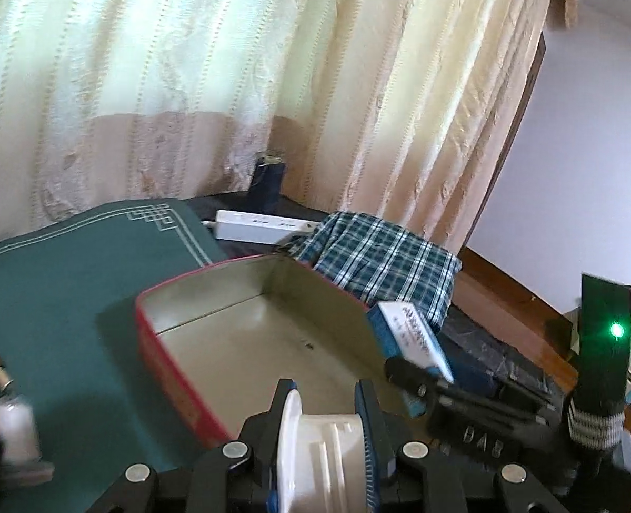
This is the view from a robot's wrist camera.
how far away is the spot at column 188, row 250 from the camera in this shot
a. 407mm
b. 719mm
a
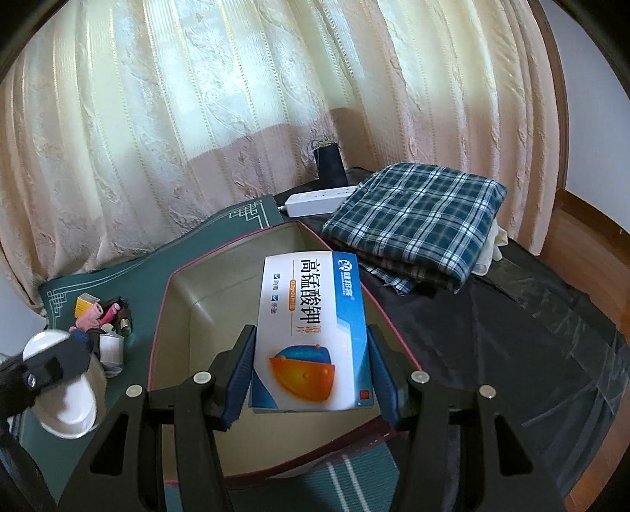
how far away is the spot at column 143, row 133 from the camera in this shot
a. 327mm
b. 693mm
a
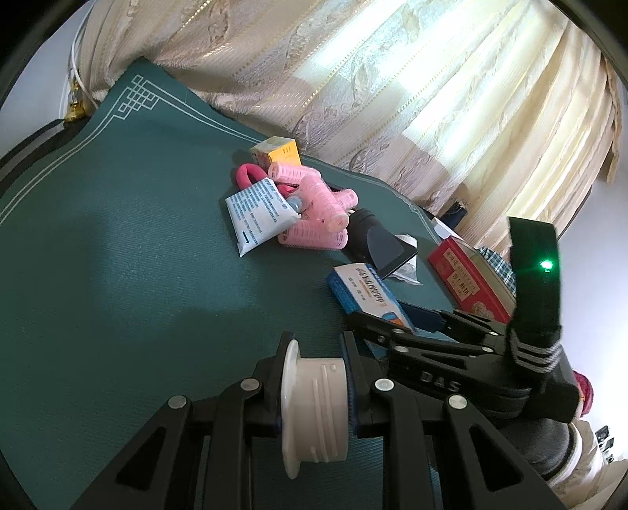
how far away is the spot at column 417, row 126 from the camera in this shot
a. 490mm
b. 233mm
a
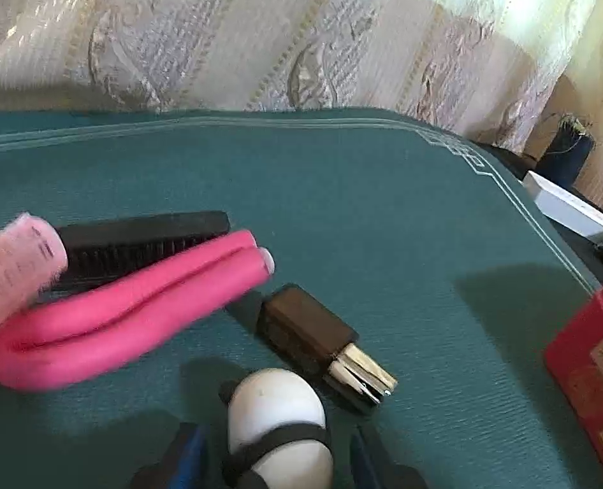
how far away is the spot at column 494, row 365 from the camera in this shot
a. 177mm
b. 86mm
a
